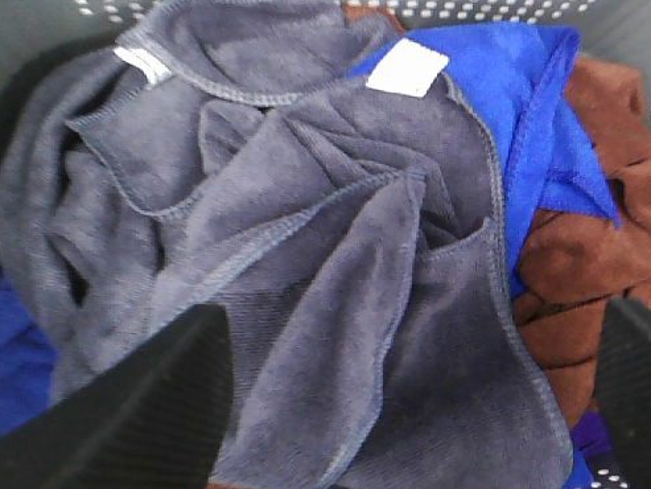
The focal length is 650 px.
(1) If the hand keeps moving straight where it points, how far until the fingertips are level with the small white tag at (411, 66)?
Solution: Along the tool axis, the small white tag at (411, 66) sits beyond the tool tip by 190 millimetres.
